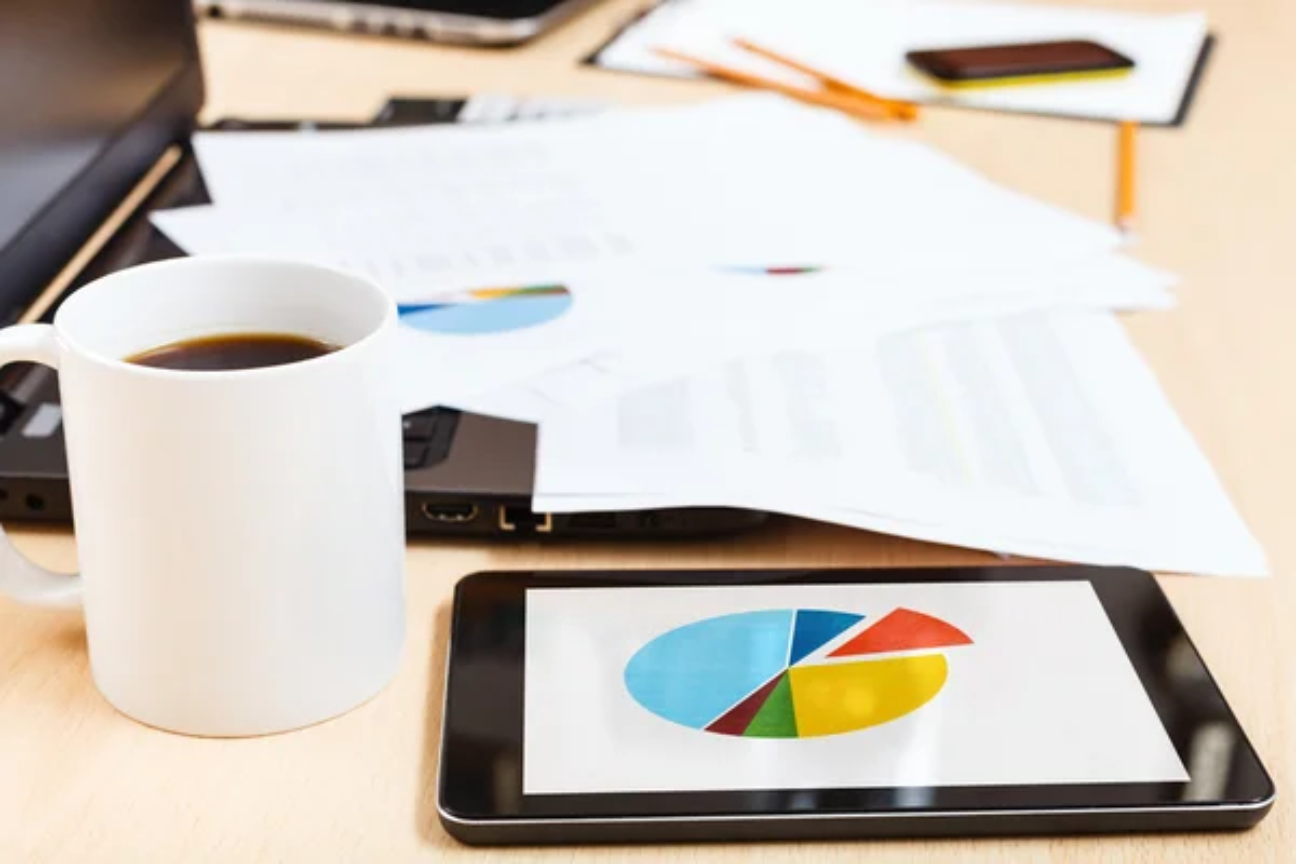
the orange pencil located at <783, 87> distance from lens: 47 inches
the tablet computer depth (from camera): 24 inches
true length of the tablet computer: 8 inches
